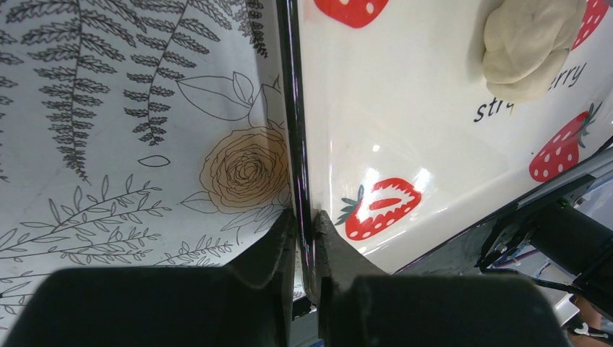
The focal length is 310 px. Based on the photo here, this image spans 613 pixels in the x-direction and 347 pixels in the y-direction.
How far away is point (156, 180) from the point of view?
0.106 meters

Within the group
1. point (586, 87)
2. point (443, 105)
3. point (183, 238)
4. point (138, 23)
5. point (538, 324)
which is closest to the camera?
point (538, 324)

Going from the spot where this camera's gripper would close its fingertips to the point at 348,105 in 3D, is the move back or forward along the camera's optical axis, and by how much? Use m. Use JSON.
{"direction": "back", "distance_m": 0.023}

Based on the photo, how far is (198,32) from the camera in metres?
0.086

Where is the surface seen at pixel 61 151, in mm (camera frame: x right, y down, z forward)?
(-69, -7, 86)

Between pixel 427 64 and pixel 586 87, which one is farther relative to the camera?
pixel 586 87

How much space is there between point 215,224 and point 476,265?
0.338 meters

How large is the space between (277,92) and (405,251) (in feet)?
0.551

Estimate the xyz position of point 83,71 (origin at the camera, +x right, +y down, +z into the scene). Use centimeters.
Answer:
(-5.7, -2.7, 7.9)

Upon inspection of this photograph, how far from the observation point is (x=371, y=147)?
0.149 metres

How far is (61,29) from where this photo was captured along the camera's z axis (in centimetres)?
7.2

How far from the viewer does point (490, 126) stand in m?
0.195

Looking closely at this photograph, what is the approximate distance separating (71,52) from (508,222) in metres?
0.369

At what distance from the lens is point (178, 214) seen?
0.118m

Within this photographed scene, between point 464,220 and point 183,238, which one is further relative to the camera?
point 464,220

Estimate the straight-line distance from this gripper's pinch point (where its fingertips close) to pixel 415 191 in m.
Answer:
0.083

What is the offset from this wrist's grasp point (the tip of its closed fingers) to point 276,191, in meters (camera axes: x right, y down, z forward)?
(-0.012, -0.012, -0.012)

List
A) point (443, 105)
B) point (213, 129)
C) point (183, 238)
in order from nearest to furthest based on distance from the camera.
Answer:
point (213, 129) < point (183, 238) < point (443, 105)

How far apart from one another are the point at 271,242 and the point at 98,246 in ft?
0.209

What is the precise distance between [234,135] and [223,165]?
0.013 metres

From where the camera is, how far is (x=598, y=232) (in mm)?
323

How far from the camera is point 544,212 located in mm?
354

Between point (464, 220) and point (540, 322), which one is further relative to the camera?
point (464, 220)

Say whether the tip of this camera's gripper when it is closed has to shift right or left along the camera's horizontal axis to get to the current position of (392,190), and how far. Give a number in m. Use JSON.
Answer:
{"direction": "right", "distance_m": 0.051}

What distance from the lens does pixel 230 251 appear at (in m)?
0.145

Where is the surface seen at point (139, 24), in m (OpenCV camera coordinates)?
(-0.043, -0.039, 0.079)

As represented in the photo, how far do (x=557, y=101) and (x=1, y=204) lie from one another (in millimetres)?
306
